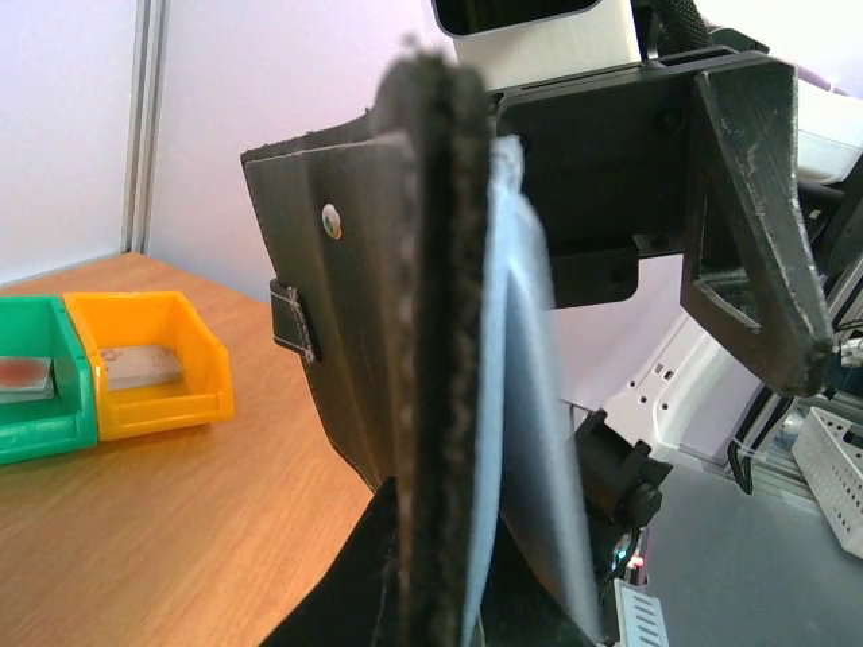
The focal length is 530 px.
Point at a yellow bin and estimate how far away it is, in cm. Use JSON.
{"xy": [109, 320], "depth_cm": 57.2}
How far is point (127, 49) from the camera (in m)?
0.746
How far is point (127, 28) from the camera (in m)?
0.734
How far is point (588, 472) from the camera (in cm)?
46.6
